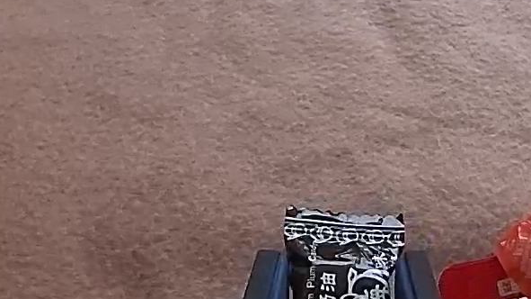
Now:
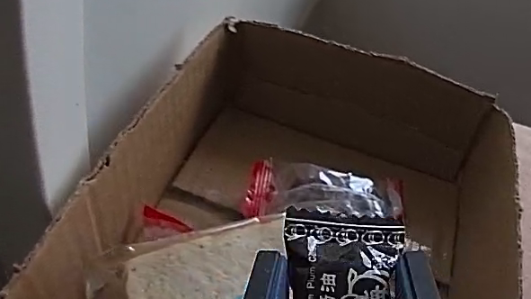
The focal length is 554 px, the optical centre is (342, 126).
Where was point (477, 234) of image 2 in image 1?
out of view
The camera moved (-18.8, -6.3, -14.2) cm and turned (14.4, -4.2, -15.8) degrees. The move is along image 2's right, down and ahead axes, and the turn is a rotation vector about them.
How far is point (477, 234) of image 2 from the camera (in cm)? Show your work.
Same point in image 1: out of view, so can't triangulate
Estimated depth ≈ 26.8 cm
